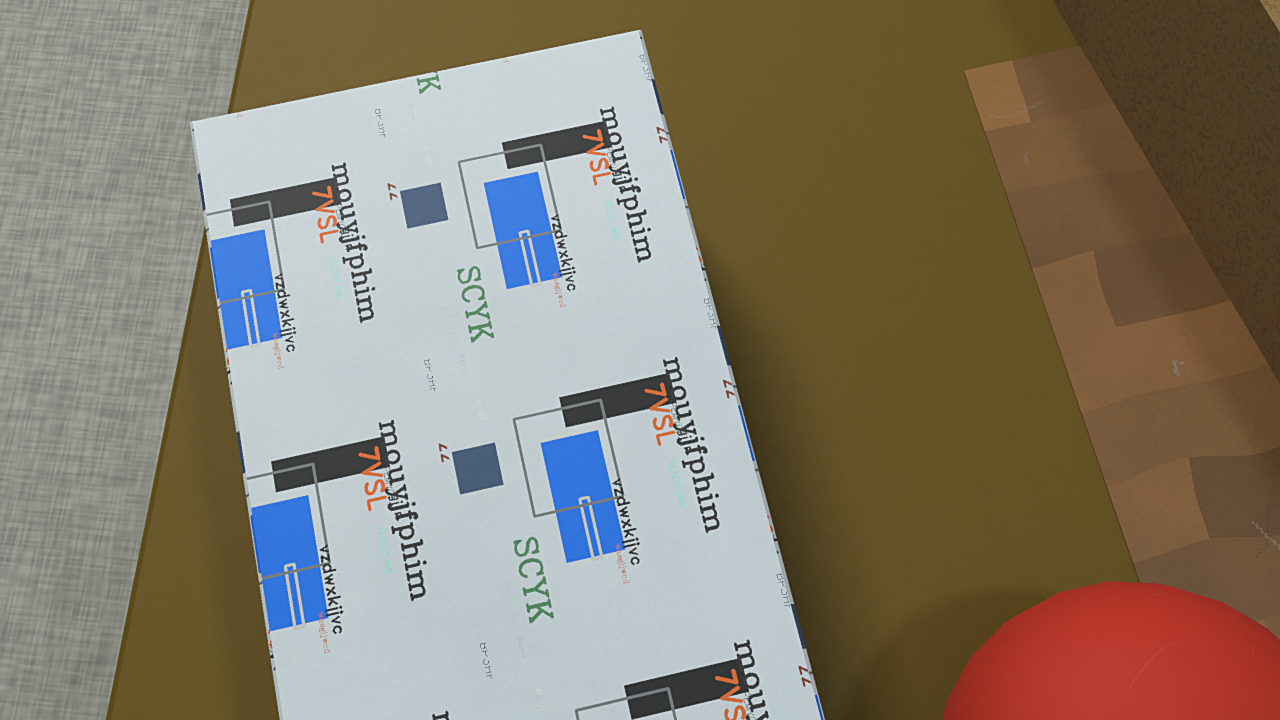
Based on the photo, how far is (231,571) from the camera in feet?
1.152

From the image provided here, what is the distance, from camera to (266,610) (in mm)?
282

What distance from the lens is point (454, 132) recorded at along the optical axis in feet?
1.031

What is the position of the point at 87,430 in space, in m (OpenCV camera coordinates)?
(-0.509, 0.065, 1.347)

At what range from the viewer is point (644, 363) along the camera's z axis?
0.976ft

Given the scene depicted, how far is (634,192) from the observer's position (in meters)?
0.310

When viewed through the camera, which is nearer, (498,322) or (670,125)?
(498,322)

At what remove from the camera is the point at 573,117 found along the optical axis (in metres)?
0.315

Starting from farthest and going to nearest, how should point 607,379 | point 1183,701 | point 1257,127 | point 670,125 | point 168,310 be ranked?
point 168,310 > point 670,125 > point 1257,127 > point 607,379 > point 1183,701

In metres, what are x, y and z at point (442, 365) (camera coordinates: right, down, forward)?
(-0.040, 0.001, 0.297)

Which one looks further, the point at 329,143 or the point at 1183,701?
the point at 329,143

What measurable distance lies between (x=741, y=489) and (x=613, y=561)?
29 millimetres

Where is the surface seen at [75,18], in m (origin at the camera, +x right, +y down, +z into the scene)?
(-0.573, -0.347, 1.485)

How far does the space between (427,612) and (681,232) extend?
0.094 meters

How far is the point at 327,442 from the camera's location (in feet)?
0.959

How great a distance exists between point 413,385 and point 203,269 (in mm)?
108

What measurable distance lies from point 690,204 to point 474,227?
3.53 inches

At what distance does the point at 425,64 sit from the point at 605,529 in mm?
165

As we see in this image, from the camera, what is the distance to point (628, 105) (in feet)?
1.037

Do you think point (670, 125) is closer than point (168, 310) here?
Yes

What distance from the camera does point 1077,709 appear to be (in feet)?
0.894

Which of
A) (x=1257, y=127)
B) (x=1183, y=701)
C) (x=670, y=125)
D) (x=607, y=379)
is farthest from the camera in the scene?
(x=670, y=125)

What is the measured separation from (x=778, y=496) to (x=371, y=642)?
4.60 inches
